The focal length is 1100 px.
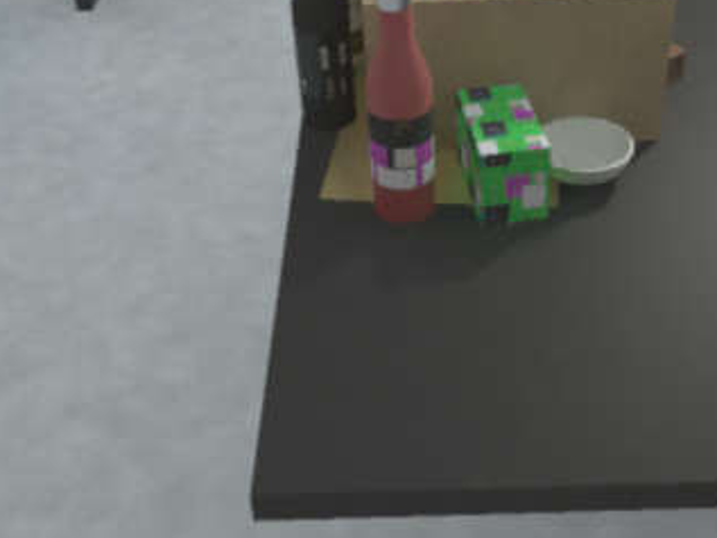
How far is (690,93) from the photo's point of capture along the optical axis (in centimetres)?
119.3

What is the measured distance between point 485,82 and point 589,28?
115mm

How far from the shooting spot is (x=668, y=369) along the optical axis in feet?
2.864

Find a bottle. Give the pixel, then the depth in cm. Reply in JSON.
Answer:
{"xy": [399, 111], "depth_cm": 96.5}

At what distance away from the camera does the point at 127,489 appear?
1.735 meters

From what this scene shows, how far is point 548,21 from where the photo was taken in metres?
1.041

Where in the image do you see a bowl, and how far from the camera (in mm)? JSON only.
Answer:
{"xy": [586, 150], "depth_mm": 1108}

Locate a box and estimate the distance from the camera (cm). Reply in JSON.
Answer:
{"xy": [503, 154], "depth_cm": 98.4}

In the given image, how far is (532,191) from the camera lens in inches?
39.89

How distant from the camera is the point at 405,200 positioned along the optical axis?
40.40 inches

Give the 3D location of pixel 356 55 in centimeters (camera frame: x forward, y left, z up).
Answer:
(126.4, 0.3, 24.8)

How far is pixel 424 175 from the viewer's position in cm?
101.6

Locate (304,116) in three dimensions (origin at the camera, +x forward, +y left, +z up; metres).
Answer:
(1.186, 0.059, 0.165)

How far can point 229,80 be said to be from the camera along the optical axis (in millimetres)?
2709
